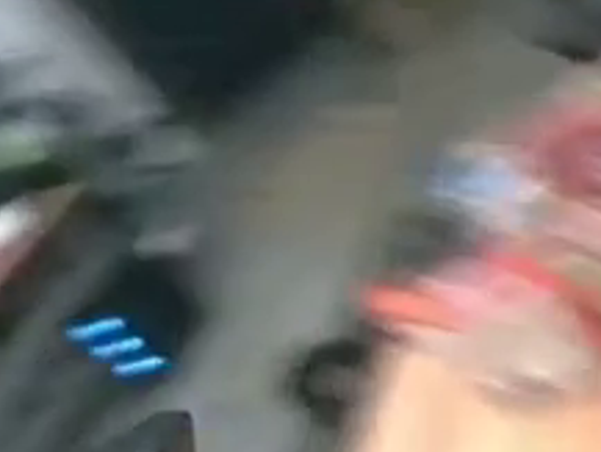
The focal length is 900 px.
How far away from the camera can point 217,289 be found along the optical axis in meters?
4.13

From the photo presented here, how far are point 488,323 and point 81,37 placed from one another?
3.79 meters

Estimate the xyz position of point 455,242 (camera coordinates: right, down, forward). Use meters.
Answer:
(0.111, 0.012, 0.634)

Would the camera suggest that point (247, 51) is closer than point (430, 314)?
No

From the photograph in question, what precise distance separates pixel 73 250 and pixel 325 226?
1.09m

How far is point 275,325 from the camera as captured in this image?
365.5 cm

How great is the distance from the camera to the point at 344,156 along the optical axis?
429.2cm

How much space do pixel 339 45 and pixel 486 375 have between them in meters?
4.16

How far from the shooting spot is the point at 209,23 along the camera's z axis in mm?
4353

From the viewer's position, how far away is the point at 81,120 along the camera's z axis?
400.8 centimetres

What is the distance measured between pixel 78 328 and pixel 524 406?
3.39 meters

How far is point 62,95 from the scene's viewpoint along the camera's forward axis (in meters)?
3.99

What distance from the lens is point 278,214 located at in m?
4.28

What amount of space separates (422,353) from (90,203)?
3.34 metres

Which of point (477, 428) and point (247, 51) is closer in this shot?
point (477, 428)

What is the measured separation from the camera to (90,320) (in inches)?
150.57

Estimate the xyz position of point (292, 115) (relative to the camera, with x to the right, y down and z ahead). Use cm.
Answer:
(-3.3, -54.0, 451.0)

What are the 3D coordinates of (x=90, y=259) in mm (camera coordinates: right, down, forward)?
(-889, 148, 3889)

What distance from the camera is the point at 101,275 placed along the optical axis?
153.45 inches

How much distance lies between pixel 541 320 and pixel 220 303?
363.4cm
